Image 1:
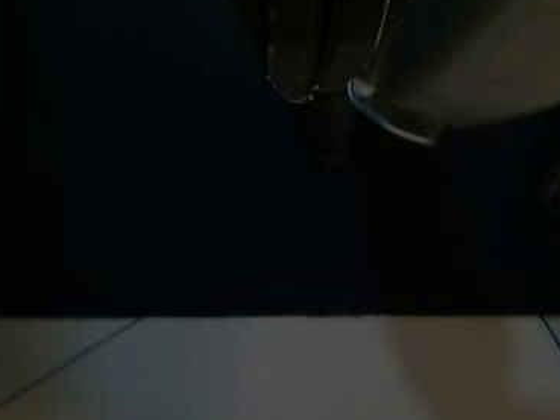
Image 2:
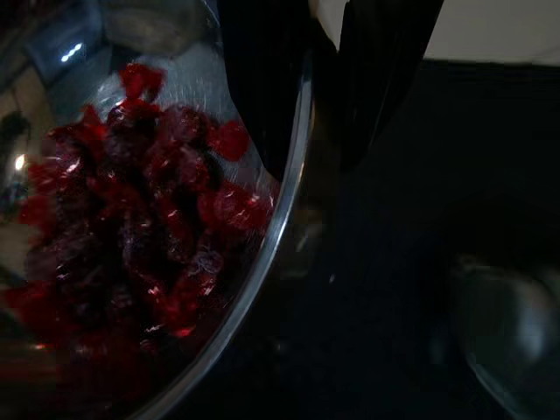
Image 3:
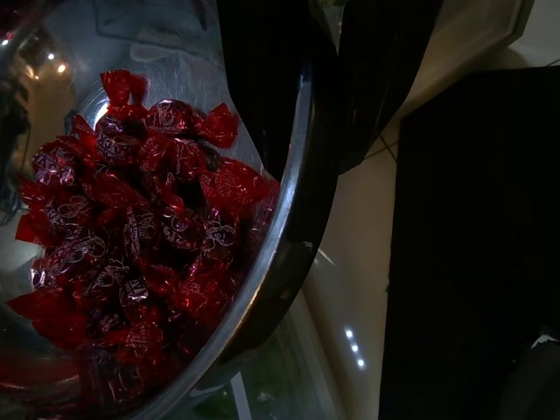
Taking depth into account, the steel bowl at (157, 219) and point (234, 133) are 4.4 cm apart.
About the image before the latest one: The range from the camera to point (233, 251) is 12.0 cm.
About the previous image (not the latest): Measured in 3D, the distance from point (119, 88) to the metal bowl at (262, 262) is 13.8 cm.
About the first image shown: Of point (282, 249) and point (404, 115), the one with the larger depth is point (282, 249).
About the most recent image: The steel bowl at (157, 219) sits 13.3 cm from the camera.
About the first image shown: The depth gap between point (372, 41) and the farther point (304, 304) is 61.3 cm.
